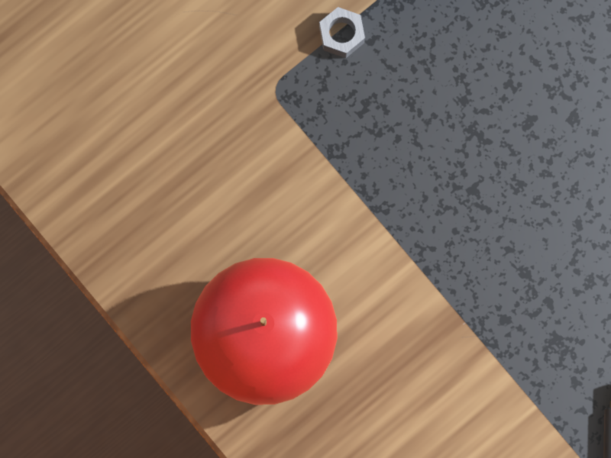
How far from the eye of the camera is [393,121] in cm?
99.3

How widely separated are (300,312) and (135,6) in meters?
0.18

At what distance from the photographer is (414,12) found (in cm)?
100.1

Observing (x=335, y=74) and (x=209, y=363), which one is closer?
(x=209, y=363)

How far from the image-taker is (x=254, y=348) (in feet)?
3.00

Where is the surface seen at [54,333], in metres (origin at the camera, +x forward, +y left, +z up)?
(1.629, 0.191, -0.080)

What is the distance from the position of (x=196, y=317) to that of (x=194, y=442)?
0.70 meters

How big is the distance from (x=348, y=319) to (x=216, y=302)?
3.10 inches

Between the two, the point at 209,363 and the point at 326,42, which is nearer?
the point at 209,363

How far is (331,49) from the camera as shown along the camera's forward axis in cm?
99.0

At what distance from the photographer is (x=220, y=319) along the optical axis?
0.92 metres

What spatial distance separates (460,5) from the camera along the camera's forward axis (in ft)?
3.29

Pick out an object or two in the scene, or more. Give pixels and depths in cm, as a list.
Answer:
- nut (347, 19): 99.2 cm

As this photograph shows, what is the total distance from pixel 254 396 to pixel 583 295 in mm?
163

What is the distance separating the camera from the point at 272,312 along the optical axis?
917 millimetres

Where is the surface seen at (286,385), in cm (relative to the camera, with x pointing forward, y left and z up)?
(92.5, 0.8, -6.7)

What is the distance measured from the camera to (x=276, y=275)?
92.7 centimetres
